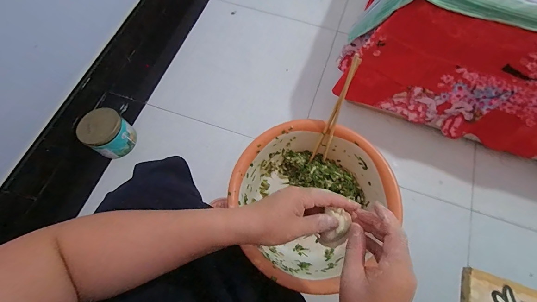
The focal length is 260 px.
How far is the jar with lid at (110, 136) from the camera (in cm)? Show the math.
Endpoints: (82, 117), (133, 147)
Real span ≈ 19.8 cm
Span in the image = √((133 - 82)² + (147 - 117)²) = 59 px
Depth = focal length · real span / span in the image = 260 · 19.8 / 59 = 87.3 cm
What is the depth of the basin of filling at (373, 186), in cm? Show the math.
Endpoints: (365, 138), (251, 262)
Real span ≈ 32.7 cm
Span in the image = √((365 - 251)² + (262 - 138)²) = 168 px
Depth = focal length · real span / span in the image = 260 · 32.7 / 168 = 50.6 cm
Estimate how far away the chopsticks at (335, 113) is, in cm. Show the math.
Endpoints: (357, 53), (311, 160)
Real span ≈ 21.5 cm
Span in the image = √((357 - 311)² + (160 - 53)²) = 116 px
Depth = focal length · real span / span in the image = 260 · 21.5 / 116 = 48.2 cm
